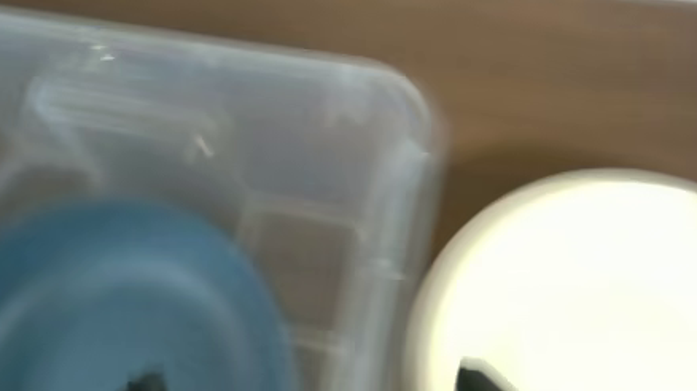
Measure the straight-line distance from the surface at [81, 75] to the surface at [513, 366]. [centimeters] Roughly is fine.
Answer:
Somewhere around 26 cm.
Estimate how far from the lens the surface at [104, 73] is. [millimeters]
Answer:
The surface at [104, 73] sits about 207 mm away.
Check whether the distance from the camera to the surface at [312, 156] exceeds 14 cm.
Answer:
Yes
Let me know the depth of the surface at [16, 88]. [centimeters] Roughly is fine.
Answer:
23 cm, roughly.
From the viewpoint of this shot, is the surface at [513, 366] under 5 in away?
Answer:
No
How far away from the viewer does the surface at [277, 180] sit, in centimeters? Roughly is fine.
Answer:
The camera is 27 cm from the surface at [277, 180].
